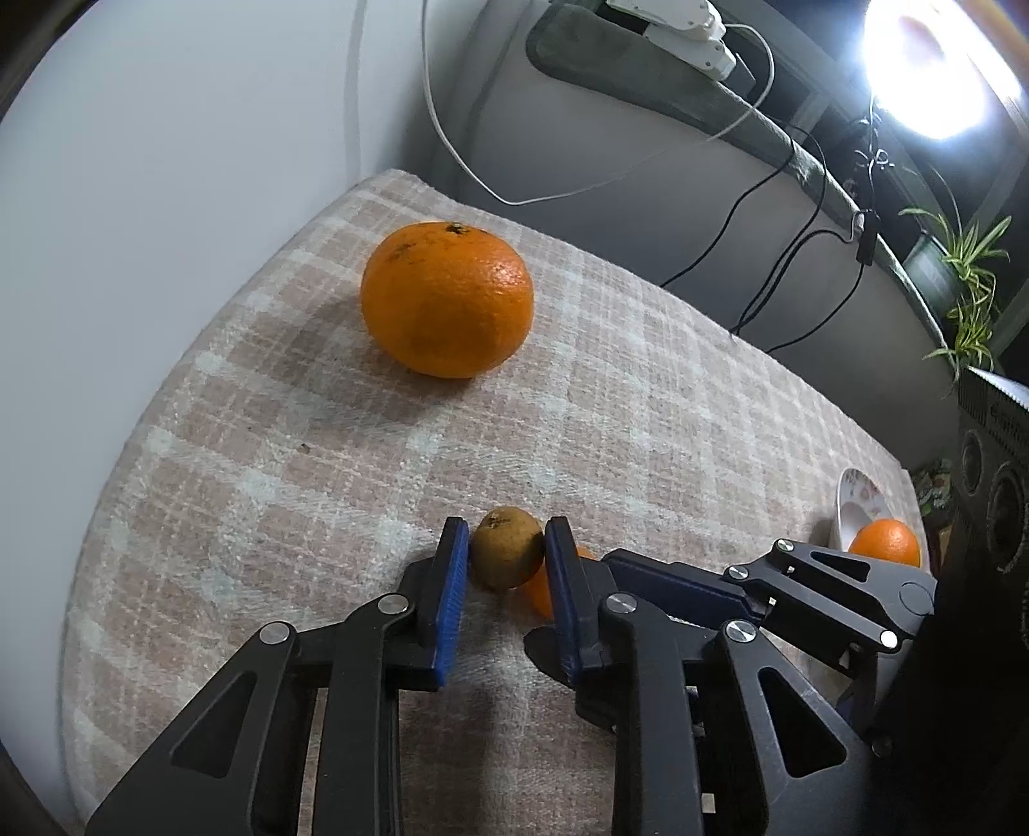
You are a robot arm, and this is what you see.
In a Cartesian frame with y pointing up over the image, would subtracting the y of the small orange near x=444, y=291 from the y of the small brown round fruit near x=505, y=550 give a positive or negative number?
Negative

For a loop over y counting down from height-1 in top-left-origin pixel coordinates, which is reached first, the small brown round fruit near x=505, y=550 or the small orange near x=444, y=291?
The small brown round fruit

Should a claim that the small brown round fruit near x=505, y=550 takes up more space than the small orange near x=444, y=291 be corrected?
Yes

